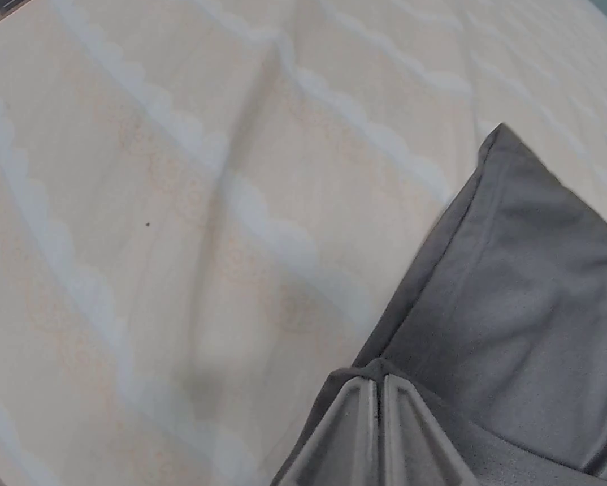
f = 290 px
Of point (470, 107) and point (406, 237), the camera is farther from point (470, 107).
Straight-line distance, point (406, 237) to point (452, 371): 6.3 centimeters.
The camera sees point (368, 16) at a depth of 19.0 centimeters.
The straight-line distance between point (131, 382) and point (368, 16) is 26.7 centimeters.
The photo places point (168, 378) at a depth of 9.9 centimeters.
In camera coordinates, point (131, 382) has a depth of 9.7 centimeters.
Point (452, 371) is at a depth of 10.5 centimeters.
